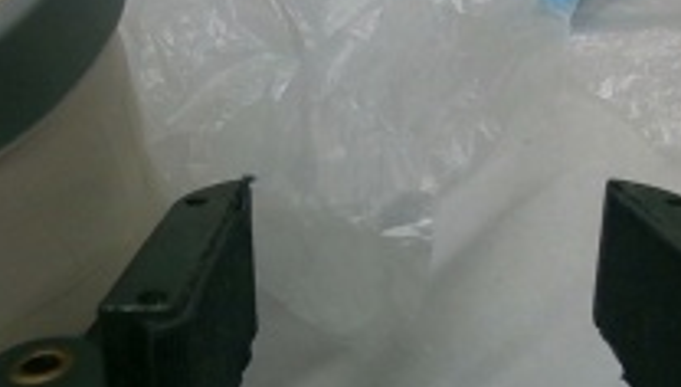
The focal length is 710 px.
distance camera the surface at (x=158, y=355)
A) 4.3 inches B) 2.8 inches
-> B
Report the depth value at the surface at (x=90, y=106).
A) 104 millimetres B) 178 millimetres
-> A
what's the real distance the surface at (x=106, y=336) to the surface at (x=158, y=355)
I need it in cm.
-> 0.6 centimetres
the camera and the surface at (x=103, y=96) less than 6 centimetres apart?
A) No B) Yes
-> A
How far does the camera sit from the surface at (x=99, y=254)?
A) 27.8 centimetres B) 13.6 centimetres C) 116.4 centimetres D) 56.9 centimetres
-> B
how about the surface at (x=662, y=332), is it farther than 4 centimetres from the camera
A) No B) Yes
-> B
